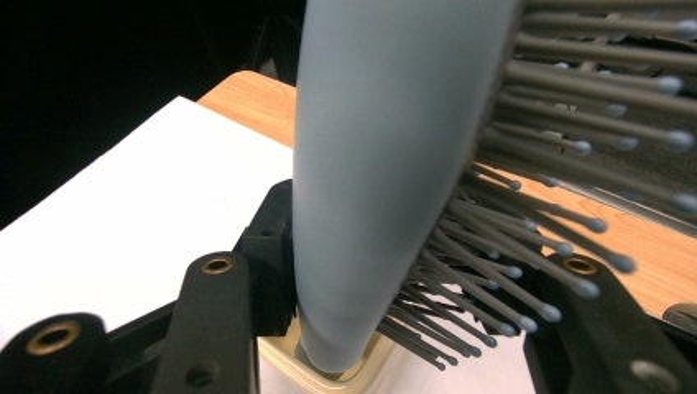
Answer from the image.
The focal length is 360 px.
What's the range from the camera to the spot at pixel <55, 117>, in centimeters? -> It's 85.5 centimeters away.
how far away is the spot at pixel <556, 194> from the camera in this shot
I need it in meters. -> Estimated at 0.330 meters.
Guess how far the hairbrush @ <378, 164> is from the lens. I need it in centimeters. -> About 5.3 centimeters from the camera.
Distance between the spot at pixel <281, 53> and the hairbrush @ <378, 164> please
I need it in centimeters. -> I get 140.4 centimeters.
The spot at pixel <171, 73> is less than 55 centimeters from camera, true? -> No
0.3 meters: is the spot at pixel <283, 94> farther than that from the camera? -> Yes
